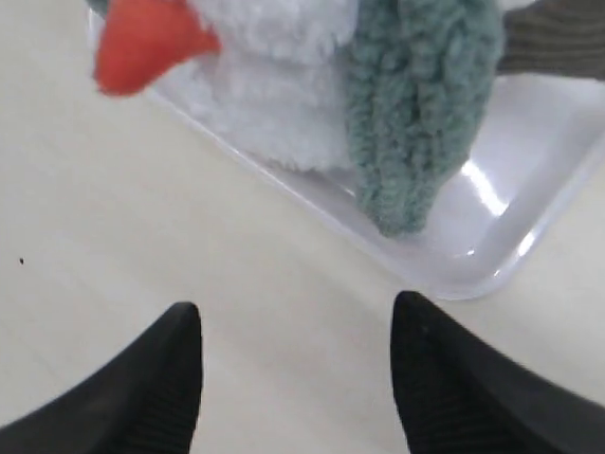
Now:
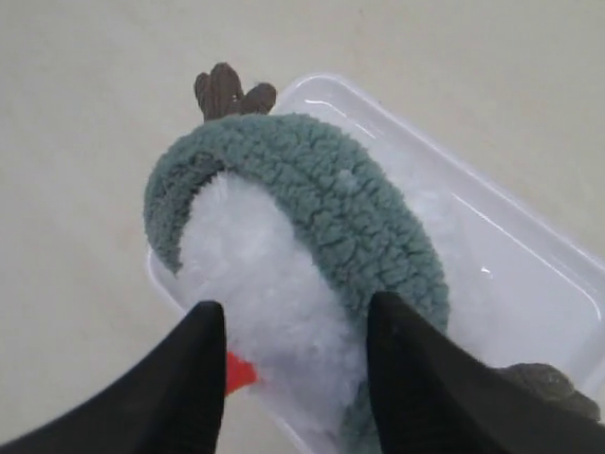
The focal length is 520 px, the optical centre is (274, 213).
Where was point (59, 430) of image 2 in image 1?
on the gripper
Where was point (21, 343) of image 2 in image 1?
out of view
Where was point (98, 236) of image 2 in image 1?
[36, 31]
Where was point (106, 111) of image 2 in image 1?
out of view
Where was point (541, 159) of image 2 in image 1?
out of view
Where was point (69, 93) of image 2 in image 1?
out of view
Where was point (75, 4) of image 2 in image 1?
out of view
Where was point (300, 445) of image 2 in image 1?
[314, 219]
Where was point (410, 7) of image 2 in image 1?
out of view
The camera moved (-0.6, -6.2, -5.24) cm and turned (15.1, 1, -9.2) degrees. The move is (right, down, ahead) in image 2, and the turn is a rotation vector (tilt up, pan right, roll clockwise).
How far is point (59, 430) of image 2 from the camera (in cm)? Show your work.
In image 1: it moves with the camera, so can't triangulate
Estimated depth ≈ 6.6 cm
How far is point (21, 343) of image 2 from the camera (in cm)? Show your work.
In image 1: out of view, so can't triangulate
Estimated depth ≈ 37.6 cm
